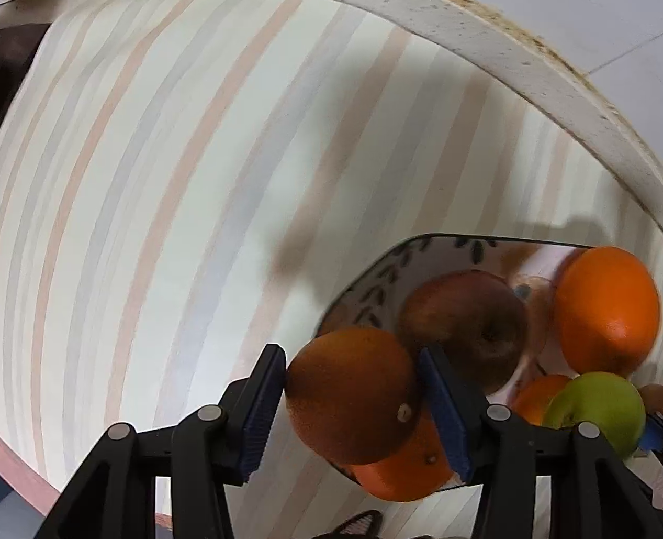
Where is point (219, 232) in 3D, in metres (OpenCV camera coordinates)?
(-0.062, -0.020, 0.170)

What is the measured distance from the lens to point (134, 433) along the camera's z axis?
0.066 meters

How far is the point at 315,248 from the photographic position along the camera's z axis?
174mm

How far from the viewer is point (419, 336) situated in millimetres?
124

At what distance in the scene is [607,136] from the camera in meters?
0.161

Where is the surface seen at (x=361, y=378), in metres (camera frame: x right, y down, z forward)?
(0.010, 0.035, 0.099)

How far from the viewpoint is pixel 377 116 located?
0.569 ft

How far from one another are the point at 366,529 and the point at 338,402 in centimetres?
18.0

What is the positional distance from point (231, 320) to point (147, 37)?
20.9cm

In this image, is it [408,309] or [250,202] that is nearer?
[408,309]

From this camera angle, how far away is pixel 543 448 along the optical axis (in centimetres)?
5.9

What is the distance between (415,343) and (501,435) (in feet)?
0.208

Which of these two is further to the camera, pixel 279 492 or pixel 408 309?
pixel 279 492

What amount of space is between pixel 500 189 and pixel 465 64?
93 mm

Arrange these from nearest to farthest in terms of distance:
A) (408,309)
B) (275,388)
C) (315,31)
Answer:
(275,388) < (408,309) < (315,31)

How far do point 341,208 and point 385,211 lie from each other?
0.98 inches

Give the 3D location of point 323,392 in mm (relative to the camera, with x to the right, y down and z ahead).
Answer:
(-3, 41, 101)

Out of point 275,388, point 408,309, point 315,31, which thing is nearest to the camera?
point 275,388

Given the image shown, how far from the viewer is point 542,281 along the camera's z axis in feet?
0.574

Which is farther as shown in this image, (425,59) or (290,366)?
(425,59)

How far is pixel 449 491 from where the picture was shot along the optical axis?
0.622ft

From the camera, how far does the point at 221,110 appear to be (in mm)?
166
